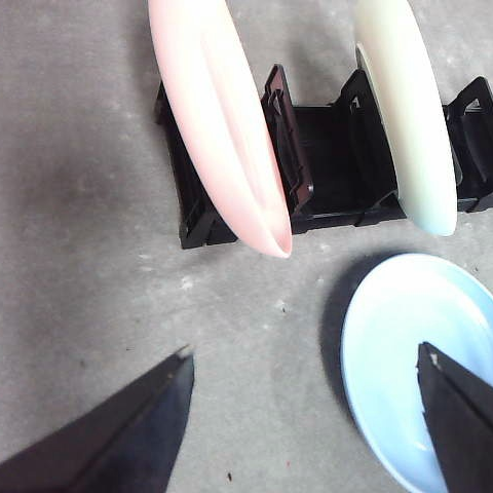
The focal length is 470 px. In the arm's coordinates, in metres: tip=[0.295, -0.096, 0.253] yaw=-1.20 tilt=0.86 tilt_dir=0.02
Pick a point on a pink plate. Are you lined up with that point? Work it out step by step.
Pink plate: at (199, 51)
Spot straight below the gripper: (182, 424)
Error right in the picture ~ -0.034 m (measured in the arm's xy plane; from this camera angle, the point appears right of the landing spot)
Error up in the picture ~ 0.146 m
Picture right, in the arm's axes = (cos(yaw), sin(yaw)) = (cos(-1.20), sin(-1.20)) = (0.362, -0.932)
Picture up, in the arm's axes = (-sin(yaw), cos(yaw)) = (0.932, 0.362)
Move = error right * picture right + error up * picture up = -0.034 * (0.362, -0.932) + 0.146 * (0.932, 0.362) = (0.124, 0.085) m
Goal = tip + move = (0.295, -0.096) + (0.124, 0.085) = (0.419, -0.011) m
Length of the move = sqrt(0.124**2 + 0.085**2) = 0.150 m
Lined up (within 0.02 m)? 0.150 >= 0.02, so no
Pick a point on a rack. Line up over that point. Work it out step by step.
Rack: at (332, 149)
Spot straight below the gripper: (182, 424)
Error right in the picture ~ 0.104 m
Error up in the picture ~ 0.236 m
Picture right, in the arm's axes = (cos(yaw), sin(yaw)) = (cos(-1.20), sin(-1.20)) = (0.362, -0.932)
Picture up, in the arm's axes = (-sin(yaw), cos(yaw)) = (0.932, 0.362)
Move = error right * picture right + error up * picture up = 0.104 * (0.362, -0.932) + 0.236 * (0.932, 0.362) = (0.258, -0.011) m
Goal = tip + move = (0.295, -0.096) + (0.258, -0.011) = (0.553, -0.107) m
Length of the move = sqrt(0.258**2 + (-0.011)**2) = 0.258 m
Lined up before the move (within 0.02 m)? 0.258 >= 0.02, so no
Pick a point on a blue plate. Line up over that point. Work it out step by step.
Blue plate: at (418, 298)
Spot straight below the gripper: (182, 424)
Error right in the picture ~ 0.200 m
Error up in the picture ~ 0.113 m
Picture right, in the arm's axes = (cos(yaw), sin(yaw)) = (cos(-1.20), sin(-1.20)) = (0.362, -0.932)
Picture up, in the arm's axes = (-sin(yaw), cos(yaw)) = (0.932, 0.362)
Move = error right * picture right + error up * picture up = 0.200 * (0.362, -0.932) + 0.113 * (0.932, 0.362) = (0.178, -0.145) m
Goal = tip + move = (0.295, -0.096) + (0.178, -0.145) = (0.473, -0.241) m
Length of the move = sqrt(0.178**2 + (-0.145)**2) = 0.230 m
Lined up before the move (within 0.02 m)? 0.230 >= 0.02, so no
